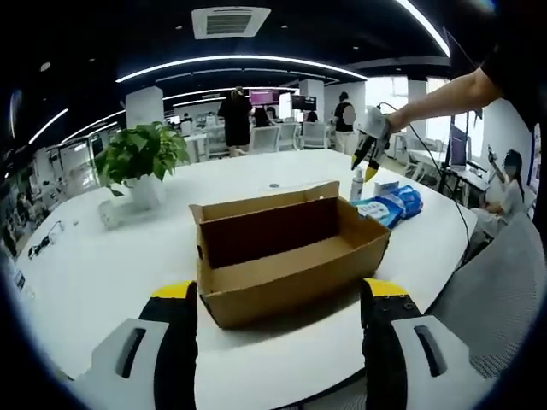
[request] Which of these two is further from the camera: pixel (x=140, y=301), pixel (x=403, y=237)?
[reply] Pixel (x=403, y=237)
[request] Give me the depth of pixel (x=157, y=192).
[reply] ~20.8in
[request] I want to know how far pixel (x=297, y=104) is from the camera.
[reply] ~142.0in
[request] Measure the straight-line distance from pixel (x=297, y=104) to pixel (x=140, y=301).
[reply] ~165.0in
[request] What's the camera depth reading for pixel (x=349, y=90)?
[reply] ~206.9in
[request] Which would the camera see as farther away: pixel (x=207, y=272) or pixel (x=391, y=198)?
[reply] Pixel (x=391, y=198)
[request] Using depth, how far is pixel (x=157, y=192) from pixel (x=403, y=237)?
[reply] ~30.1in
